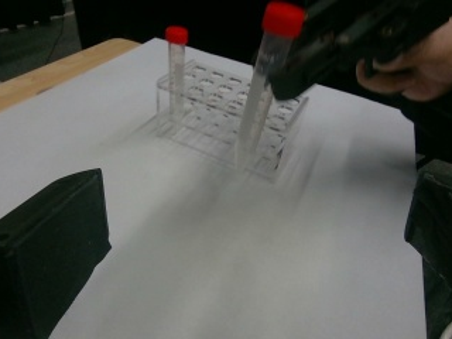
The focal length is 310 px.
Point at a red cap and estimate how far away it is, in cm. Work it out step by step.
Pixel: (284, 14)
Edges: (264, 14), (302, 24)
Size in the image = √((302 - 264)² + (24 - 14)²) = 39 px
True size ≈ 2.1 cm
Distance = focal length × true size / size in the image = 310 × 2.1 / 39 = 16.7 cm
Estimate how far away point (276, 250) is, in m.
0.275
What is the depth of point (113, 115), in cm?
40.2
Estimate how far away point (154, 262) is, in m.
0.252
